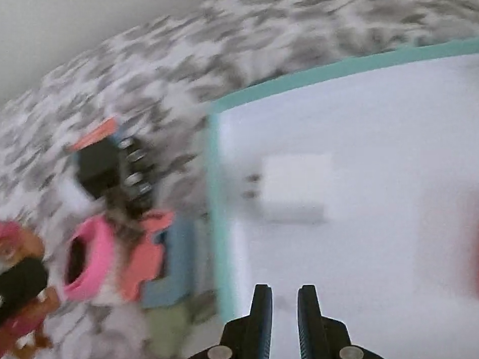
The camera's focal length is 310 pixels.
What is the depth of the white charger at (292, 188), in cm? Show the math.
Real span ≈ 4.6 cm
Edge pixels: (256, 188), (330, 188)
Apparent span = 330 - 256 = 74 px
Depth = focal length * real span / apparent span = 310 * 4.6 / 74 = 19.3 cm
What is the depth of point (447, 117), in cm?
21.1
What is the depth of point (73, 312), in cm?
22.5
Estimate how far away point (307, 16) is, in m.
0.310
